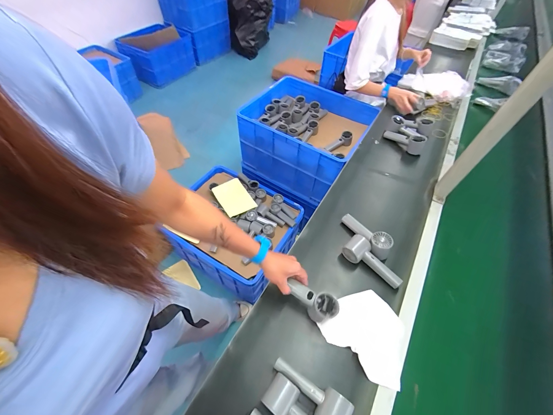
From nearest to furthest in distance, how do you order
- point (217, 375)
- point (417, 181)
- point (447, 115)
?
1. point (217, 375)
2. point (417, 181)
3. point (447, 115)

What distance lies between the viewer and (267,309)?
0.60 m

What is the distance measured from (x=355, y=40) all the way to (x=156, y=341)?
1.43 metres

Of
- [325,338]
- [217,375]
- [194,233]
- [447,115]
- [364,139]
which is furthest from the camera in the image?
[447,115]

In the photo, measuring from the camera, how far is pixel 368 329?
0.54 m

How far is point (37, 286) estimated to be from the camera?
0.16 meters

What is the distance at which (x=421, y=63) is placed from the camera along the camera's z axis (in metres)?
1.25

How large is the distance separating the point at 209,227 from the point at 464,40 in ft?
7.34

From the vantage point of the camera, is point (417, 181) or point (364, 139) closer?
point (417, 181)

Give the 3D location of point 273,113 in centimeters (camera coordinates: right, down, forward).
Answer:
(-1.6, -51.6, 133.4)

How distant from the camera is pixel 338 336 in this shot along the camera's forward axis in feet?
1.78

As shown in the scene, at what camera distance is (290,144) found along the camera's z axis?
1104 millimetres

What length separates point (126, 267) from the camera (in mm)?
206

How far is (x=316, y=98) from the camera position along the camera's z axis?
1.40 meters

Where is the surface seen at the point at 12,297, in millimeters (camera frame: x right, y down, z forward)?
(-167, 57, 154)

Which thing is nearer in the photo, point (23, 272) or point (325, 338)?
point (23, 272)

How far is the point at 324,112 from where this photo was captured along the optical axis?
54.64 inches

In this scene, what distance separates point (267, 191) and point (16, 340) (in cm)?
117.2

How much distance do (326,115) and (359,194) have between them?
716 millimetres

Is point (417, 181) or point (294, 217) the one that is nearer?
point (417, 181)

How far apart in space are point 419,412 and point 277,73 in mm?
2756

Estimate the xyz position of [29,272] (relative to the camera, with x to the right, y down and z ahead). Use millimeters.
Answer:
(-160, 42, 156)

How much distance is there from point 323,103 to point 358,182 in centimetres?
71.7
